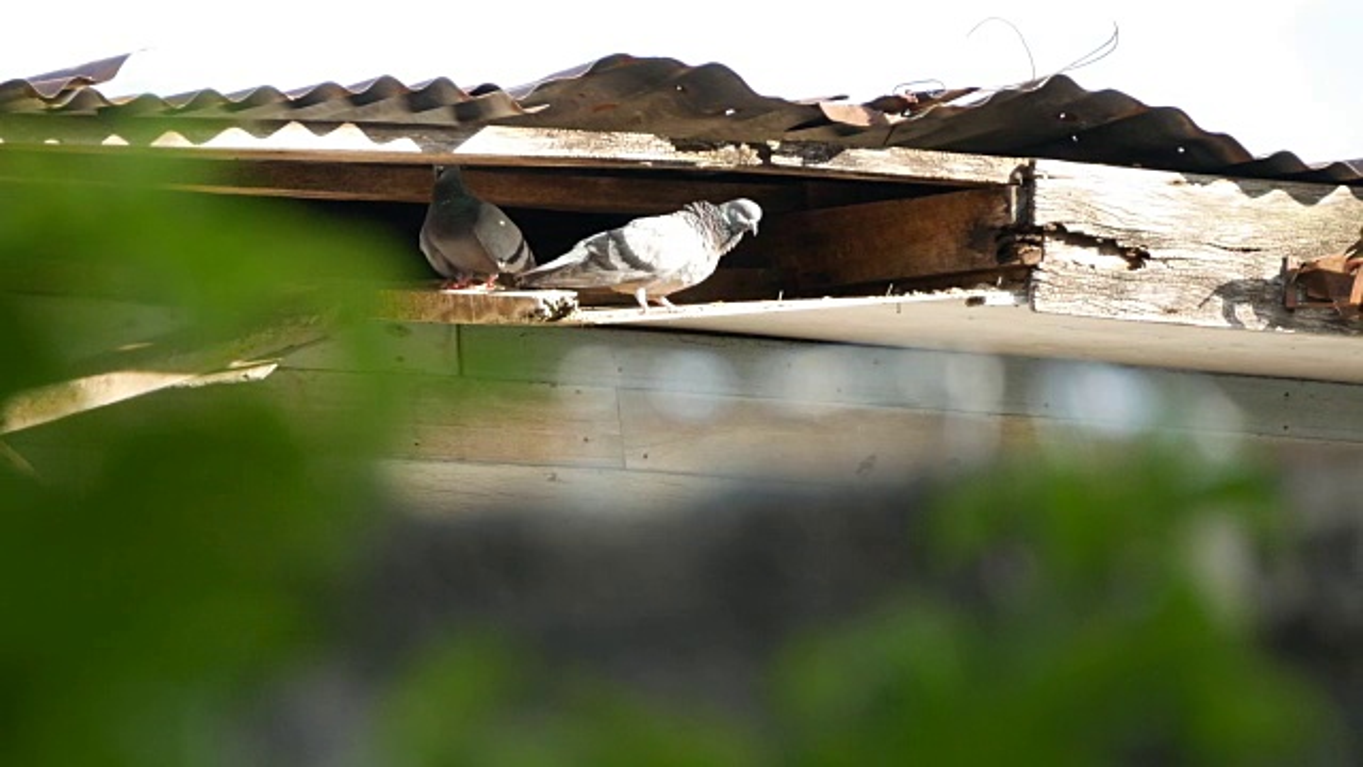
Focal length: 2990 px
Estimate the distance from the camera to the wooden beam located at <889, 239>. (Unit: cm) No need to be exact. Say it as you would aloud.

four hundred nine centimetres

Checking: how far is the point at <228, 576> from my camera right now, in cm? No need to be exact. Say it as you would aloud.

one hundred seventy-nine centimetres

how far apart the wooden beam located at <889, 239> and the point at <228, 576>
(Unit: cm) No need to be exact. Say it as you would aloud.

two hundred thirty-eight centimetres

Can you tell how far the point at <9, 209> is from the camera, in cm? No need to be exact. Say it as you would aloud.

one hundred eighty centimetres

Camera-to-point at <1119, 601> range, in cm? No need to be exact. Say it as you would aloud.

one hundred eighty-four centimetres

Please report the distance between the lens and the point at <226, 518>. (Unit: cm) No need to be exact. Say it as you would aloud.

one hundred eighty centimetres

